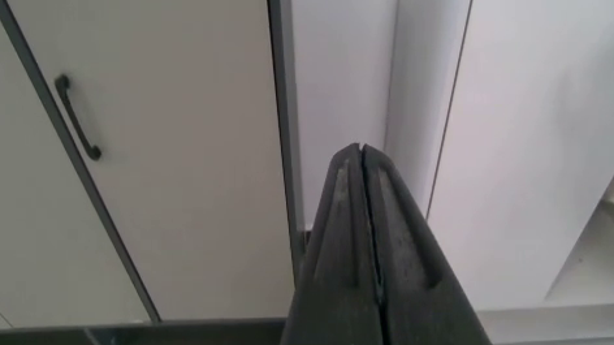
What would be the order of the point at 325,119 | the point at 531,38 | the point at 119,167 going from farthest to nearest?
1. the point at 325,119
2. the point at 119,167
3. the point at 531,38

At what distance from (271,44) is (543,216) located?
42.1 cm

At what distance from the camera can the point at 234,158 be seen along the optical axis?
471 millimetres

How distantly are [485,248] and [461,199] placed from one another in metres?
0.116

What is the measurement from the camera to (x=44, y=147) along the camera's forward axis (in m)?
0.466

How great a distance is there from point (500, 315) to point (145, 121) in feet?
2.356

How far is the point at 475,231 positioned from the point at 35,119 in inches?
20.88

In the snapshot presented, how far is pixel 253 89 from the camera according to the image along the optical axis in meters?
0.415

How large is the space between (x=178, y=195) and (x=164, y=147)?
2.80 inches

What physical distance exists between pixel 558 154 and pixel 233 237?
1.334 ft

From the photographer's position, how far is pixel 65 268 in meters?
0.603

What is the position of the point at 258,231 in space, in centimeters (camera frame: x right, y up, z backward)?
(-6.2, -7.5, -54.9)

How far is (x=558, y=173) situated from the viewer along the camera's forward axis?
502mm

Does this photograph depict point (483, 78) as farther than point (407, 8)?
No

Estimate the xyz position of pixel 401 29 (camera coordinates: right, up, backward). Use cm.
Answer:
(13.4, 20.3, -60.6)

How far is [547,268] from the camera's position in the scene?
633mm

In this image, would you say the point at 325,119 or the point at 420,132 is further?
the point at 325,119

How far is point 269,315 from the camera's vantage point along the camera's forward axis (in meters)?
0.686

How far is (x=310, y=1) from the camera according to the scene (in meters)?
0.625

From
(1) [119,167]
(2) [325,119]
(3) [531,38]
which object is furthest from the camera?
(2) [325,119]

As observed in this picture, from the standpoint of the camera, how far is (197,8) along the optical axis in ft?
1.203

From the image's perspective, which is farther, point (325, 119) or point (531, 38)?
point (325, 119)

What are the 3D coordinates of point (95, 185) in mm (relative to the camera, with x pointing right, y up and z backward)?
(-242, -15, -500)
